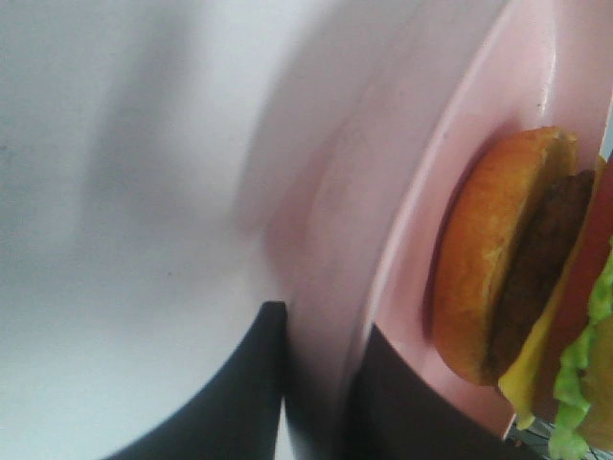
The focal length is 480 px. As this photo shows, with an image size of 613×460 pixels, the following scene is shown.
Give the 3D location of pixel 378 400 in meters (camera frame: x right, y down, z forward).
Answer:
(0.011, 0.029, 0.075)

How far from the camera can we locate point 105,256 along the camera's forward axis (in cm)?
11.8

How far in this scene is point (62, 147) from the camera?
0.106m

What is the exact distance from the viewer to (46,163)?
0.343ft

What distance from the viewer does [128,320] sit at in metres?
0.127

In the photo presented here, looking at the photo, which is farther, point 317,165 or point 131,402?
point 317,165

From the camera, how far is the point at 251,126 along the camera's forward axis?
138mm

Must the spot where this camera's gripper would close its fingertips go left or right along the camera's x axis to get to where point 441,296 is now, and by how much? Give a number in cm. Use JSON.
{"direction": "right", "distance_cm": 4.6}

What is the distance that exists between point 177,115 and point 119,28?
2.4cm

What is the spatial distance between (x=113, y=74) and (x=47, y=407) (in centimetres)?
8.2

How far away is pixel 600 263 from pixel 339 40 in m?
0.100

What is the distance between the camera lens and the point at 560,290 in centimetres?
13.7

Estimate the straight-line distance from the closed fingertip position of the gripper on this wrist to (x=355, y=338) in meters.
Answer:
0.042

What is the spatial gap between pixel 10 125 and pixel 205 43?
1.94 inches

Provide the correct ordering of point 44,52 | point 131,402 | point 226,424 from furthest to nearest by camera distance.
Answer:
point 131,402 > point 44,52 > point 226,424

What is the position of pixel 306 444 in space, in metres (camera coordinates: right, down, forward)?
(0.000, 0.042, 0.087)

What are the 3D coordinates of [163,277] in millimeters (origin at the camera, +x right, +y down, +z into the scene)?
(-39, 18, 131)

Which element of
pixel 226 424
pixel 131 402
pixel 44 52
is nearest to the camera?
pixel 226 424

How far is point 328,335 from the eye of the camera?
83 mm

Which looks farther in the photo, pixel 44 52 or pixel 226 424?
pixel 44 52

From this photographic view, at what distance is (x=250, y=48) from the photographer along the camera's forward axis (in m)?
0.132

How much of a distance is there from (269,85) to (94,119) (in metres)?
0.050

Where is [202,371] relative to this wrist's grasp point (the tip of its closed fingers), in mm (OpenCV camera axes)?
(-32, 18, 28)

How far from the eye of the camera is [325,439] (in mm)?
84

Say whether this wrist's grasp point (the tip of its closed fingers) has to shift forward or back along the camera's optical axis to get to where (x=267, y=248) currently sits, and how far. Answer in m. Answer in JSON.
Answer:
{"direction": "forward", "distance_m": 0.033}

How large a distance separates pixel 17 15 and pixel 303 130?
8.1 centimetres

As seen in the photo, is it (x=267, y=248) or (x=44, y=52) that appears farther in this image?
(x=267, y=248)
